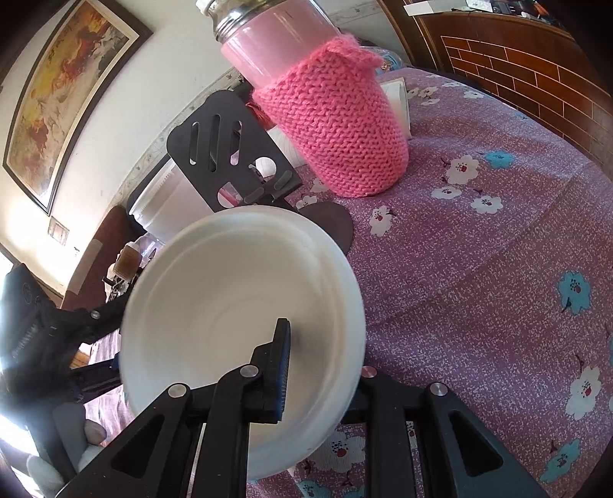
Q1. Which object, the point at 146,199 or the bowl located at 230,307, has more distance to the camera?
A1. The point at 146,199

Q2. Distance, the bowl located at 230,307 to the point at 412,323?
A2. 10.7 cm

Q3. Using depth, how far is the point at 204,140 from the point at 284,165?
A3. 5.4 cm

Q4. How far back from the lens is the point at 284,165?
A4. 13.1 cm

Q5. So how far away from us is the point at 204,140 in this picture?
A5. 12.1 cm

